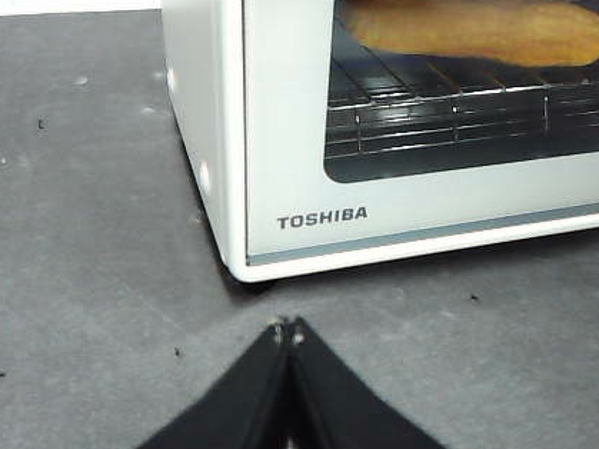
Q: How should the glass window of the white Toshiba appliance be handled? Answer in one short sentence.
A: Avoid knocking or pressing hard on the glass, as it could crack and may be hot.
Q: Less than 20 cm between the lens and the point at 579,415?
A: no
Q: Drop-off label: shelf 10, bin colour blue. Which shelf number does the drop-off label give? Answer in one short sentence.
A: The label gives shelf 10.
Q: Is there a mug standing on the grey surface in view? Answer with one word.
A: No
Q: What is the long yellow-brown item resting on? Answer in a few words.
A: A metal wire rack
Q: Verify: the spot seen at 479,20 has smaller depth from the camera than the point at 412,249.
A: yes
